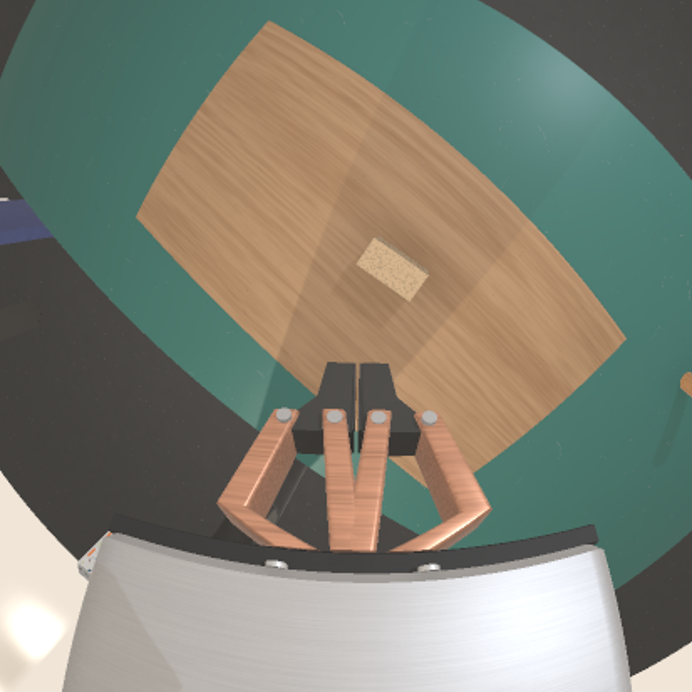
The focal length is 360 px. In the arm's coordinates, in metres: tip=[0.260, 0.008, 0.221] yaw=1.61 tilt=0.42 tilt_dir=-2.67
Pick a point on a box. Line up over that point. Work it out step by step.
Box: pixel (392, 268)
Going straight down, the gripper lands at: (402, 280)
Error right in the picture ≈ -0.009 m
Error up in the picture ≈ 0.010 m
Picture right, in the arm's axes = (cos(yaw), sin(yaw)) = (cos(1.61), sin(1.61)) = (-0.039, 0.999)
Picture up, in the arm's axes = (-sin(yaw), cos(yaw)) = (-0.999, -0.039)
Move = error right · picture right + error up · picture up = -0.009 · (-0.039, 0.999) + 0.010 · (-0.999, -0.039) = (-0.010, -0.009) m
Target = tip + move = (0.260, 0.008) + (-0.010, -0.009) = (0.250, -0.001) m
Length of the move = √((-0.010)² + (-0.009)²) = 0.013 m
Lined up before the move (within 0.02 m)? 0.013 < 0.02, so yes
